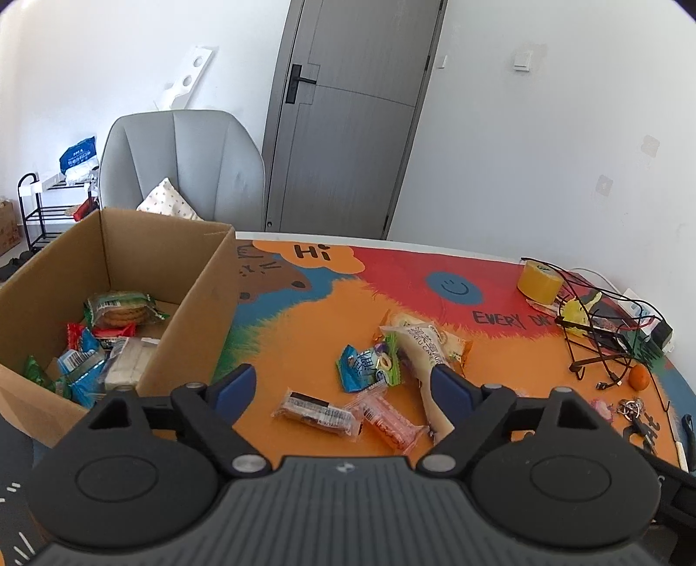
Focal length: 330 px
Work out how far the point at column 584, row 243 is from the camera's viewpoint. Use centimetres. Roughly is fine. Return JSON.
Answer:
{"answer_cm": 73}
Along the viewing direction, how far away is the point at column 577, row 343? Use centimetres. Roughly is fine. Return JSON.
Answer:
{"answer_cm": 40}
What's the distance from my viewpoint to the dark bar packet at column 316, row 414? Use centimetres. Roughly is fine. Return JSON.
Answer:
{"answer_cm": 22}
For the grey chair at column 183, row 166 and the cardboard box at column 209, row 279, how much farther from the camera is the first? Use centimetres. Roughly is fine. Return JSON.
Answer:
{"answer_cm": 54}
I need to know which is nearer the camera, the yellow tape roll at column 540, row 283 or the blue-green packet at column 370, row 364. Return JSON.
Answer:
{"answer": "blue-green packet"}
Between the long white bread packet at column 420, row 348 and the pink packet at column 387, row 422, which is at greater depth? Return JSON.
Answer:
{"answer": "long white bread packet"}
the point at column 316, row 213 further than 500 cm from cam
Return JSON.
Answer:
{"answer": false}
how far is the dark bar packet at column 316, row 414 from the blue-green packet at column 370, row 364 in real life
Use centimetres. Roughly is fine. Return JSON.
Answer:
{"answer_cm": 7}
